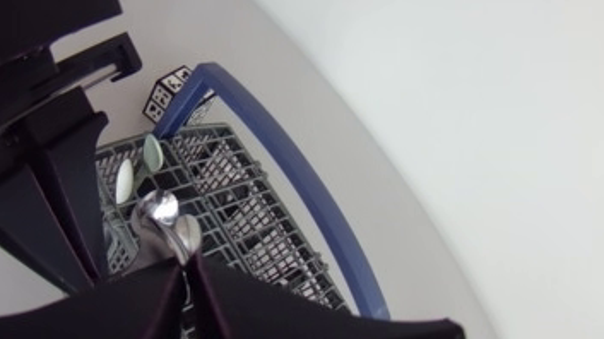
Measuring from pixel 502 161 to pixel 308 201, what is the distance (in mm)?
572

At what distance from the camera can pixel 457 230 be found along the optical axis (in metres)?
0.74

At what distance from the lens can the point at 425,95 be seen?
719 mm

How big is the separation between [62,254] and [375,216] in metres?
0.57

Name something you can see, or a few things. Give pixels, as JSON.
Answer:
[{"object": "shiny bowl", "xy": [163, 221]}]

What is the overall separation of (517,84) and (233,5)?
60.9 cm

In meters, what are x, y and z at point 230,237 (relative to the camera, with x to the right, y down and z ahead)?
(-0.053, 0.051, 0.289)

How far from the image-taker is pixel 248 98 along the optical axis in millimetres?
245

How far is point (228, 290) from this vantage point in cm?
7.1

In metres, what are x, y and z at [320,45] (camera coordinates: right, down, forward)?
(0.050, -0.267, 0.822)

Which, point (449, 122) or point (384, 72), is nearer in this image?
point (449, 122)

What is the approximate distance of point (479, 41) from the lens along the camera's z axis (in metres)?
0.63

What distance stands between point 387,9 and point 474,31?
0.18 meters

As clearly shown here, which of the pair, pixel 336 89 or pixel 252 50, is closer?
pixel 252 50

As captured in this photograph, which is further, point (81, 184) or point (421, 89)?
point (421, 89)

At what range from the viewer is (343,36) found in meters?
0.79

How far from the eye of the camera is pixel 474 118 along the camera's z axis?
2.200 ft

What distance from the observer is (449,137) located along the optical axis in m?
0.71
